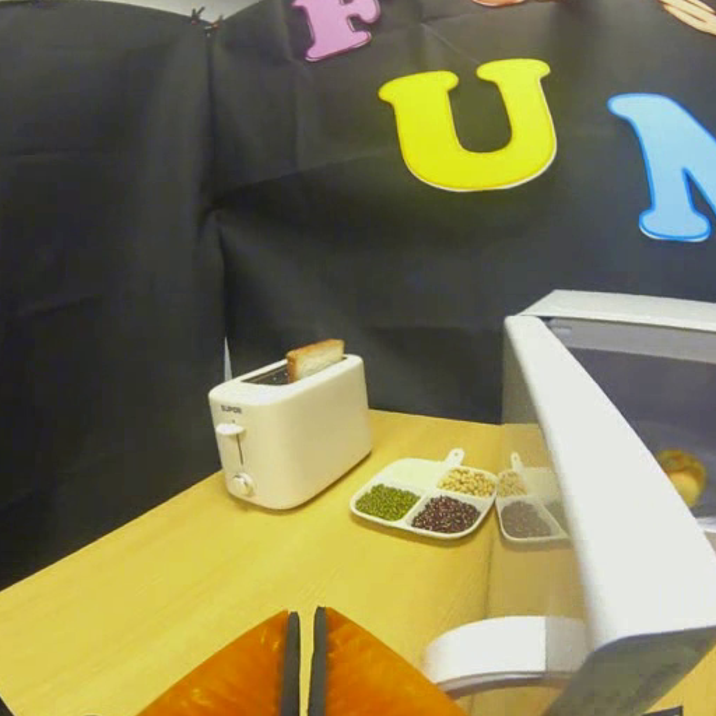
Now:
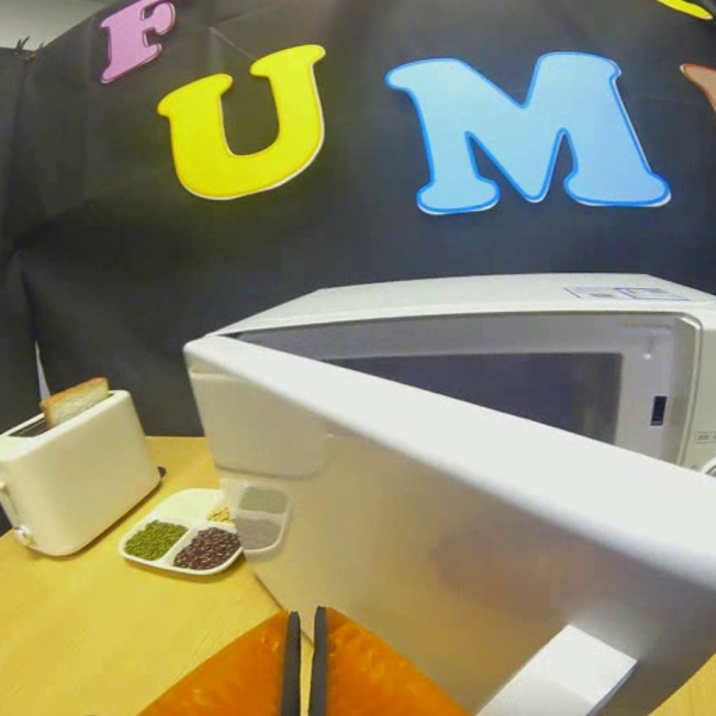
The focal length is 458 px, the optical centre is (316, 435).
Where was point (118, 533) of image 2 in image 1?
[340, 493]
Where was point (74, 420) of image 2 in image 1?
[318, 375]
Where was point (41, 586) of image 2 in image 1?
[254, 537]
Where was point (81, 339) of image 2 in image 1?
[281, 304]
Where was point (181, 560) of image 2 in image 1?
[420, 522]
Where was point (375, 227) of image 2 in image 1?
[597, 241]
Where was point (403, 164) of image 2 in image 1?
[625, 187]
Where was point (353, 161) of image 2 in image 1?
[573, 176]
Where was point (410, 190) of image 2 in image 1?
[632, 212]
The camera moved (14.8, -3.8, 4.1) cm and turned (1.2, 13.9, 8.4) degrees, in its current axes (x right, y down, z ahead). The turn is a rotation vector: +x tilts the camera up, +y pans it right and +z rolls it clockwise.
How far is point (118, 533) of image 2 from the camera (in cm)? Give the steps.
In image 1: (340, 493)
Lens distortion: too large to triangulate
Depth by eye: about 52.3 cm
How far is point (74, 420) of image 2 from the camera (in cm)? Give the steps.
In image 1: (318, 375)
Lens distortion: too large to triangulate
Depth by eye: about 48.9 cm
